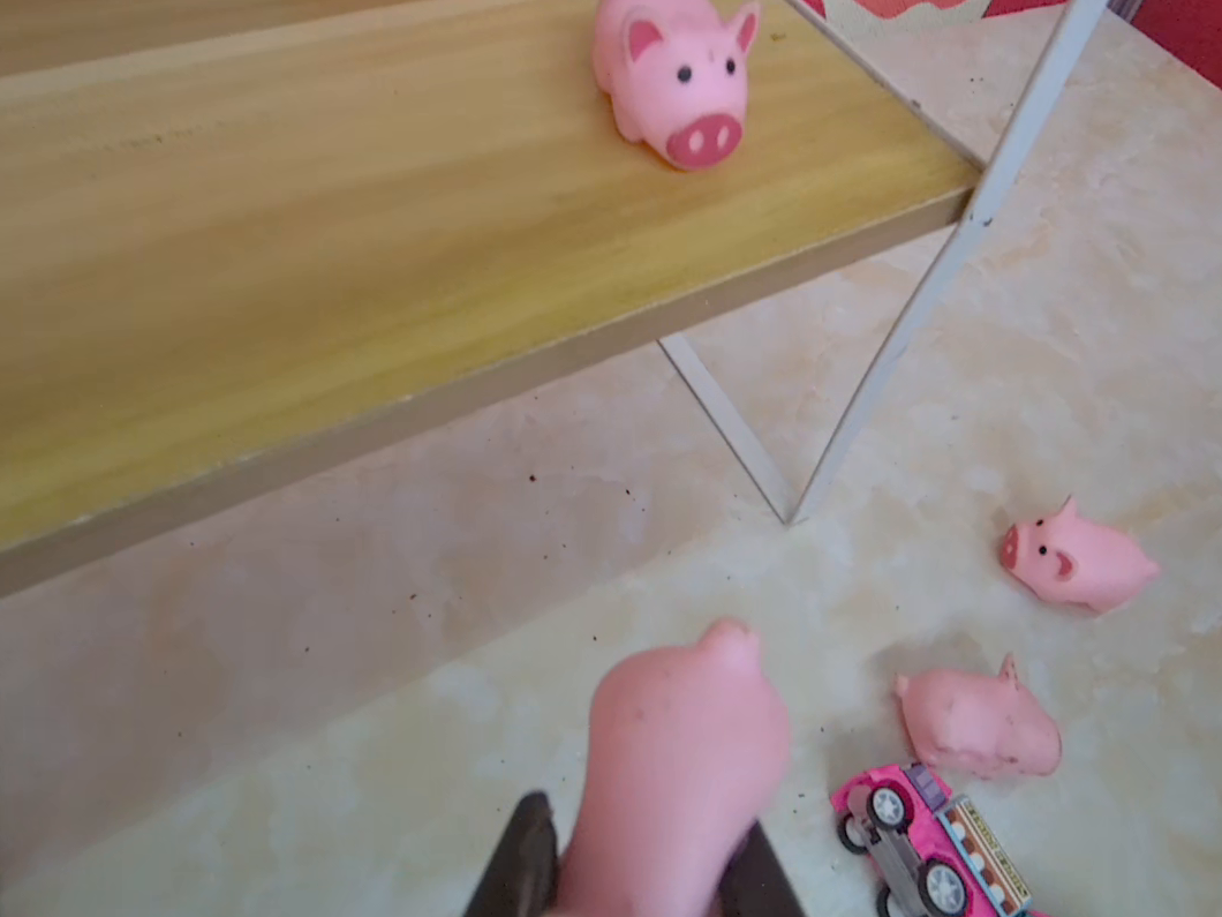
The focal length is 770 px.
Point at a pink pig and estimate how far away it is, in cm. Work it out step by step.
Position in the image: (669, 58)
Endpoints: (593, 41), (746, 94)
Apparent size = √((746 - 593)² + (94 - 41)²) = 162 px
Real size ≈ 3.7 cm
Distance from the camera = focal length × real size / apparent size = 770 × 3.7 / 162 = 17.6 cm
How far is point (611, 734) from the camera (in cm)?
8.7
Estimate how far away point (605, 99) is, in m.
0.19
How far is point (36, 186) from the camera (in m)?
0.16
